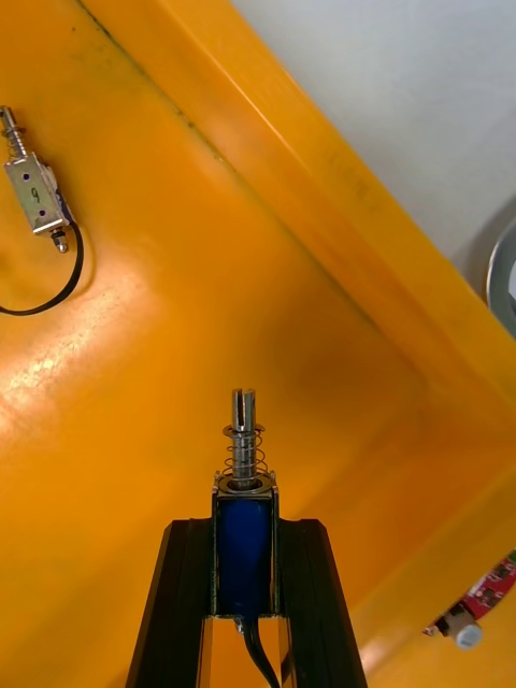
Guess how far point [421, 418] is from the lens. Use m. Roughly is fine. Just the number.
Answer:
0.21
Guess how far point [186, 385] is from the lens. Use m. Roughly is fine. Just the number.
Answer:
0.20
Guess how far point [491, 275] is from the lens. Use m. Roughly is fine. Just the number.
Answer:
0.18
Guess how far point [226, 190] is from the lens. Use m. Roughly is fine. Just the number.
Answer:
0.19
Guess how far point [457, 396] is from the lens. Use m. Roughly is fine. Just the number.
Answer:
0.19
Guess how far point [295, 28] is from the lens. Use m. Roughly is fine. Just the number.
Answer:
0.18
